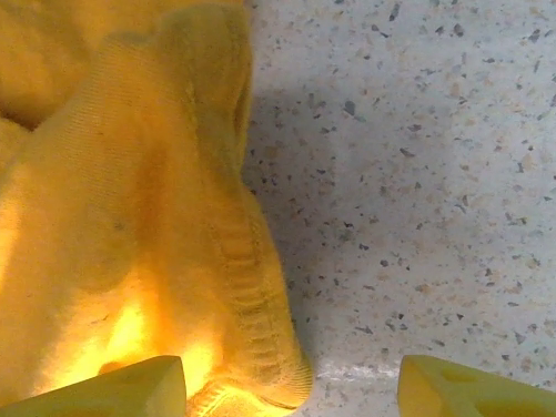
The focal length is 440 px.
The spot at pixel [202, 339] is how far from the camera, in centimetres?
11.5 cm, roughly.

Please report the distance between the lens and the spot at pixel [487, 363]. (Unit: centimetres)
I'd estimate 12.7 cm.

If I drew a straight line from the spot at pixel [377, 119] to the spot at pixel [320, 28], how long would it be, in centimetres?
About 3.1 cm.

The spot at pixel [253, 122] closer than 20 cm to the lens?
yes

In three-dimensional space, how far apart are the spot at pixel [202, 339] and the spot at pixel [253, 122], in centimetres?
My estimate is 6.6 cm.

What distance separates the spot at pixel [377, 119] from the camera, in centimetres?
Maybe 12.6 cm.

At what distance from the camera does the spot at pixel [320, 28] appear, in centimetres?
Around 12.6 cm.

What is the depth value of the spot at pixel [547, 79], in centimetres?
Roughly 11.3 cm.

